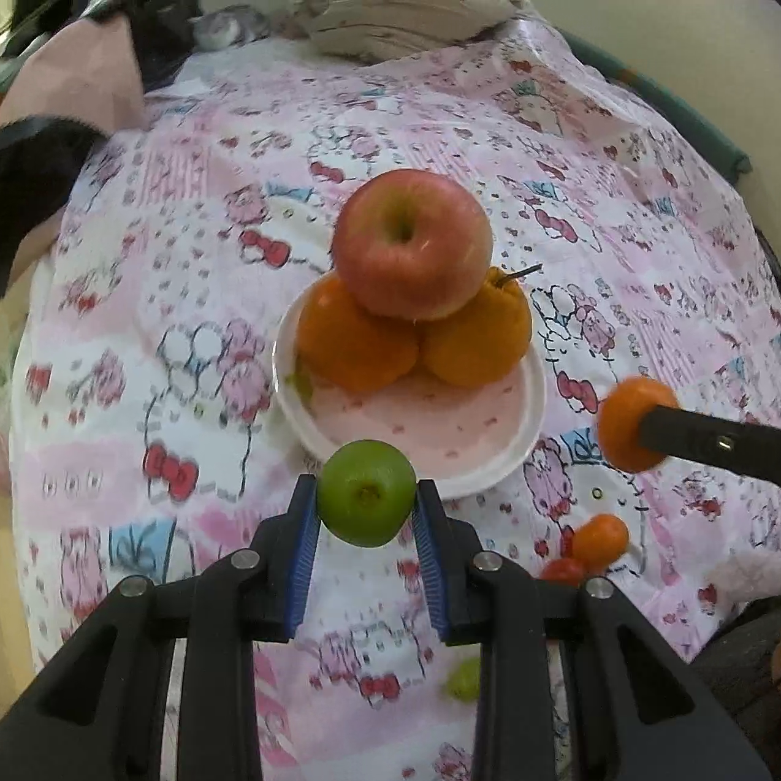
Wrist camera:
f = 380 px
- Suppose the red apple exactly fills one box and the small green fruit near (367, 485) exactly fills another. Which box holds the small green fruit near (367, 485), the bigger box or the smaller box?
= the smaller box
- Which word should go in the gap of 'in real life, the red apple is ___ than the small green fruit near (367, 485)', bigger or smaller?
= bigger
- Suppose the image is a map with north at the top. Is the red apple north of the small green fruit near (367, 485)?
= yes
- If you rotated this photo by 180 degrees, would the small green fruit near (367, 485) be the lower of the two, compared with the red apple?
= no
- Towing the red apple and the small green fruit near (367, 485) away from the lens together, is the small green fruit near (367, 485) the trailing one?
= yes
